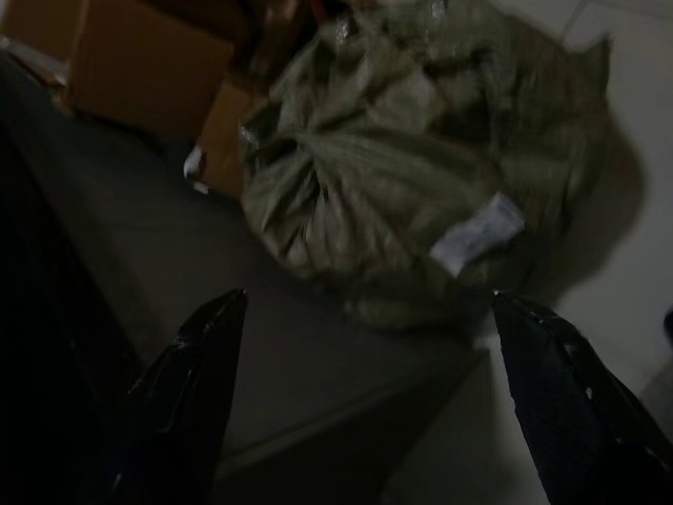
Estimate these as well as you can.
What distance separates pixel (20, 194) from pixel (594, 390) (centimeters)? 71.4
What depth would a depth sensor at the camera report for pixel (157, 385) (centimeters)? 7.2
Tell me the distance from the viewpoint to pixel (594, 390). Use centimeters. 7.1
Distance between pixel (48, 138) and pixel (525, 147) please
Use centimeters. 83.3
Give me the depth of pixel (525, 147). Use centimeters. 58.7
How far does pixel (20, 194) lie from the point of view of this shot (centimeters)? 57.9
